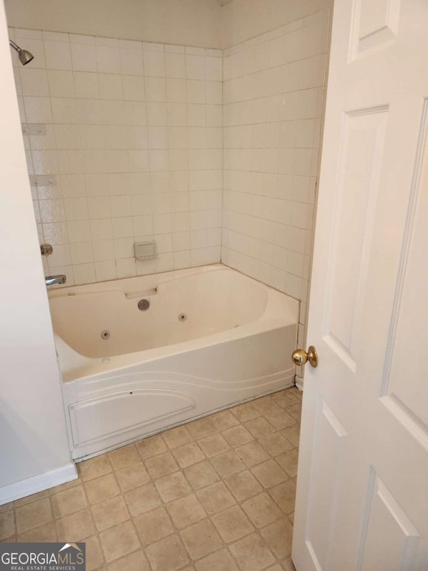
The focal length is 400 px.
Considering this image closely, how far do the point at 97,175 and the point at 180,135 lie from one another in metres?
0.67

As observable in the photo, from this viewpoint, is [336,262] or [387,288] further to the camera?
[336,262]

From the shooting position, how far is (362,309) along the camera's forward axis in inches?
34.1

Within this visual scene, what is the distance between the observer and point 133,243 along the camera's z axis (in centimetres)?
288

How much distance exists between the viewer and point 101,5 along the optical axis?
93.7 inches

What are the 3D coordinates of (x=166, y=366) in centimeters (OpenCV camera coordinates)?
(-25, 42, 207)

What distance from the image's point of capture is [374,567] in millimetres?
883

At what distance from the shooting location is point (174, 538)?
1593mm

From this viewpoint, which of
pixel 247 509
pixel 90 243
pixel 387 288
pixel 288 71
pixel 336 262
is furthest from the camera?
pixel 90 243

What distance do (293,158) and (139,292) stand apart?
55.4 inches

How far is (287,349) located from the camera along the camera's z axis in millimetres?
2502

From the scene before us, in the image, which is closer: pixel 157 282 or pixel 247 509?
pixel 247 509

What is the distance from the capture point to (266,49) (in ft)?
7.85

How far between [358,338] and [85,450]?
1.61 m

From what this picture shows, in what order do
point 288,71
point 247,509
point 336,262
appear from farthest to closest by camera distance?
1. point 288,71
2. point 247,509
3. point 336,262

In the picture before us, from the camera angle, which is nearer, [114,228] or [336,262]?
[336,262]

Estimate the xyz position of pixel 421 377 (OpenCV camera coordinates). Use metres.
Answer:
(0.36, 0.16, 0.69)

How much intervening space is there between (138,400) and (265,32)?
224 centimetres

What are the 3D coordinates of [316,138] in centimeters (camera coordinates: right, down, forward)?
(56, -80, 217)

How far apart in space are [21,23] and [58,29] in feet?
0.65

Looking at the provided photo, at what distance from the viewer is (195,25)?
8.79 feet

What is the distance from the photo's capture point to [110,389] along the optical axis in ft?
6.44

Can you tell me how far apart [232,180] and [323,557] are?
2.39 metres
